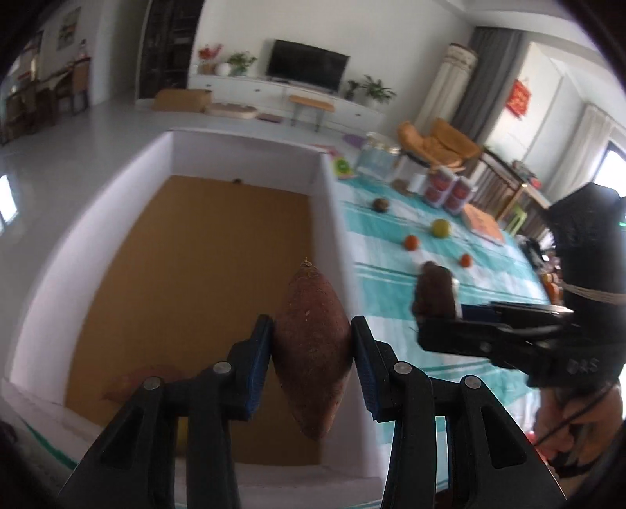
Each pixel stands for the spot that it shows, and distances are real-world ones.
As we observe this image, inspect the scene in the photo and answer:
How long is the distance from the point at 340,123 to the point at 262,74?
1123 millimetres

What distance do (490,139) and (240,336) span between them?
2.92 meters

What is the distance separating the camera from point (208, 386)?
65mm

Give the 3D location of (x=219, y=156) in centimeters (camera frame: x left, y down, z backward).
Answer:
(16.9, -19.3, -40.0)

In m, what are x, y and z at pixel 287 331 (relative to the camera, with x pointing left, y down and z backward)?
(0.011, 0.034, -0.109)

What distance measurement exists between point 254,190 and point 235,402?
0.43 metres

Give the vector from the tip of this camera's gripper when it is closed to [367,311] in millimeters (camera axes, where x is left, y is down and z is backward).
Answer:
(-83, 40, -206)

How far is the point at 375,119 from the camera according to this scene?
8.096ft

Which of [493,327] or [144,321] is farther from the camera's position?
[144,321]

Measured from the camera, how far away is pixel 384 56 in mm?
1974

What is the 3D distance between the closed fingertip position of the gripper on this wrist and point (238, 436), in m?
0.16

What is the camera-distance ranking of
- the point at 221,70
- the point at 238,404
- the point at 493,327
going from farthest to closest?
the point at 221,70, the point at 493,327, the point at 238,404

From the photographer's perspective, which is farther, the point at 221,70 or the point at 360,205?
the point at 221,70

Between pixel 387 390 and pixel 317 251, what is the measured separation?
290mm

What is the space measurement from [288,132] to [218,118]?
2.526 ft

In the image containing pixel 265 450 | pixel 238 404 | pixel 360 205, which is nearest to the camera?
pixel 238 404

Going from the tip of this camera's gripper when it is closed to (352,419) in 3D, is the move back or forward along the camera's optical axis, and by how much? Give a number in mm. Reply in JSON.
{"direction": "forward", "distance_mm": 25}

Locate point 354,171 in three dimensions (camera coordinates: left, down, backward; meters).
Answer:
(-0.118, -0.233, -0.604)

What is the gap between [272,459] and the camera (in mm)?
174

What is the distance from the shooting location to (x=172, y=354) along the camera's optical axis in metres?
0.21

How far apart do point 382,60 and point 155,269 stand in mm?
3084

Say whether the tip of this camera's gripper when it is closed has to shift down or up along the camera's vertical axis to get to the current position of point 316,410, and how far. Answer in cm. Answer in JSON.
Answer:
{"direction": "down", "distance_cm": 3.1}

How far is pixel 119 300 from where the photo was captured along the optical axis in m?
0.23

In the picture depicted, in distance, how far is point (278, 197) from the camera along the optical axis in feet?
1.47

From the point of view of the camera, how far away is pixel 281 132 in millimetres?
2100

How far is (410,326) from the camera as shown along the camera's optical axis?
1.111 ft
